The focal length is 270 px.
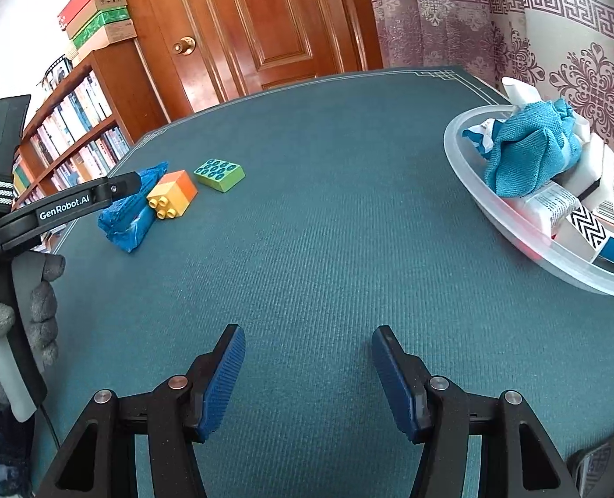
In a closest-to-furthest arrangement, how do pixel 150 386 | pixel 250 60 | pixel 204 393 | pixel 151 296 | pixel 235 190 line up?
pixel 204 393
pixel 150 386
pixel 151 296
pixel 235 190
pixel 250 60

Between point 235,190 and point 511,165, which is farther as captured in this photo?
point 235,190

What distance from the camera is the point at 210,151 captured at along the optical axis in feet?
1.109

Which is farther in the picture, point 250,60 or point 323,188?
point 250,60

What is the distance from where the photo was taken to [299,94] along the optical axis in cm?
41.1

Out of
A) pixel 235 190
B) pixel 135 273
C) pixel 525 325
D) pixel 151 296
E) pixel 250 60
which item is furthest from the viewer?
pixel 250 60

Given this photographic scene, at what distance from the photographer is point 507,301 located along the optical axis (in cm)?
11.6

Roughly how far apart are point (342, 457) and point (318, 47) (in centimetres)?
95.8

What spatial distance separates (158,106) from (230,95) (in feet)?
1.011

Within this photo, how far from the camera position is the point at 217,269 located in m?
0.185

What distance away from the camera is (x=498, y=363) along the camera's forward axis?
3.83 inches

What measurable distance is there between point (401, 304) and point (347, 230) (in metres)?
0.066

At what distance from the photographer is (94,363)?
15.2cm

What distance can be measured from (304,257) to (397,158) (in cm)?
13.2

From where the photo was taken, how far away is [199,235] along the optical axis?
219 mm

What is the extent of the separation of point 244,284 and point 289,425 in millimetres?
93

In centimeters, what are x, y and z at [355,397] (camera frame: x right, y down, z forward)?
(2.2, 6.8, 10.9)

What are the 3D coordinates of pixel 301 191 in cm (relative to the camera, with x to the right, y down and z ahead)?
(-0.4, -4.8, 22.2)

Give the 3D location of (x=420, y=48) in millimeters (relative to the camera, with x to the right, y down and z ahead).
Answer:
(226, -406, 394)

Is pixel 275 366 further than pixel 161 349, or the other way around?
pixel 161 349

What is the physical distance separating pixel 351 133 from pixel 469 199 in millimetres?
154

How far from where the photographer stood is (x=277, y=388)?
120 millimetres

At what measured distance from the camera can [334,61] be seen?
28.57 inches
